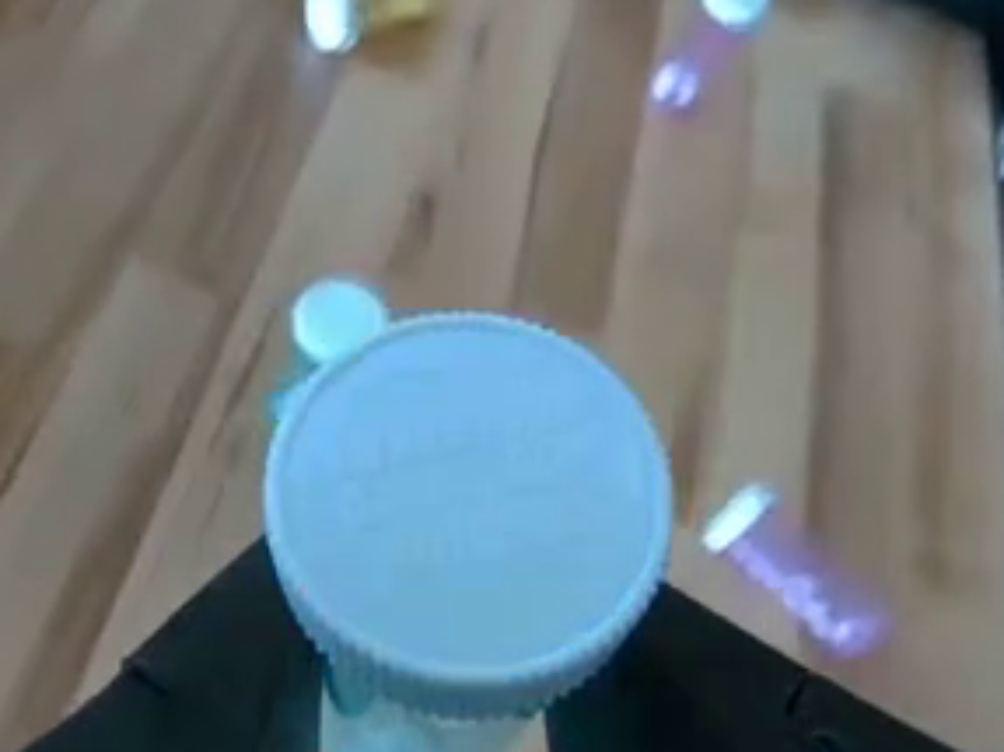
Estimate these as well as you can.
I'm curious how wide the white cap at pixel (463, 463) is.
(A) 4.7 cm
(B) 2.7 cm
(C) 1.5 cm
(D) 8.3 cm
(B)
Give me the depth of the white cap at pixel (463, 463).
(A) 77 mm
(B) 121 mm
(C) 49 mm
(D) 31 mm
(A)
